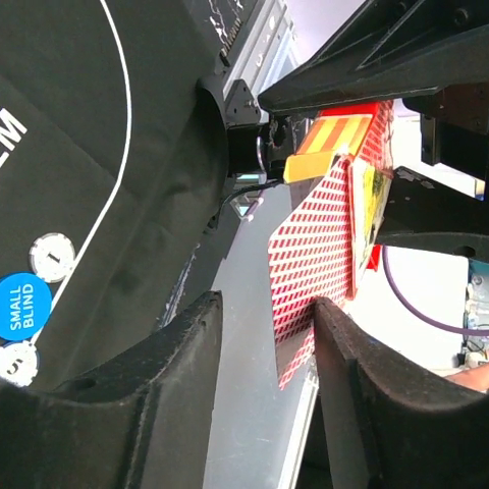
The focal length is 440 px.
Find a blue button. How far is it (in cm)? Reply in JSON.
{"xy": [17, 306], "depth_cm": 32.2}
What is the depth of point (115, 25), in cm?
39.6
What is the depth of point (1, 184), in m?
0.31
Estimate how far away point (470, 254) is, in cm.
20.3
